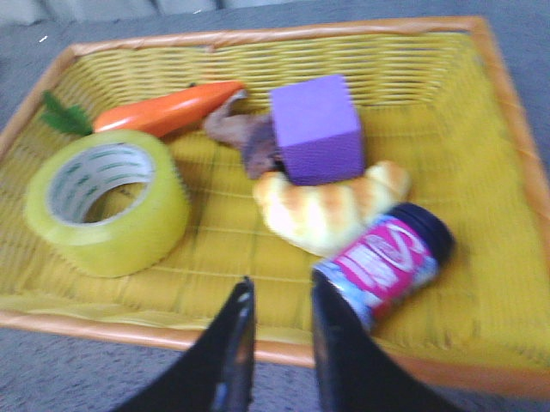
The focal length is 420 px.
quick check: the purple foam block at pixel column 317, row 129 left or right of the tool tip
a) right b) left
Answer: a)
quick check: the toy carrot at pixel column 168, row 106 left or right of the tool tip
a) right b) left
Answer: b)
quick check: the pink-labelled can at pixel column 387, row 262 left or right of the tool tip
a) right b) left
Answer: a)
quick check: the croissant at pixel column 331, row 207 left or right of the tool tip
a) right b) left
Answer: a)
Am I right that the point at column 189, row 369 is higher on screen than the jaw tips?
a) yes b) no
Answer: b)
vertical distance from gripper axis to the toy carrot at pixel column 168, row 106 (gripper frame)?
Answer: 13 mm up
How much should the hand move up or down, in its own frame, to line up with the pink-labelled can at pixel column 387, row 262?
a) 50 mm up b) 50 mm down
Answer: b)
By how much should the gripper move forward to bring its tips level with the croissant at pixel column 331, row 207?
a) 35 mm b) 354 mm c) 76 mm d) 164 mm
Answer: d)
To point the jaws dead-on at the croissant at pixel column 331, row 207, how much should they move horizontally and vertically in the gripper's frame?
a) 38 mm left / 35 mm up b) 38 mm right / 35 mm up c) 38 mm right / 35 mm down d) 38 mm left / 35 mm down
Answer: c)
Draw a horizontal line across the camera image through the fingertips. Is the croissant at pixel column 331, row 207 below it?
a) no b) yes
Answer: a)
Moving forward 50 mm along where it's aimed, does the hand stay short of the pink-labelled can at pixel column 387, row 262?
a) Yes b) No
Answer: a)
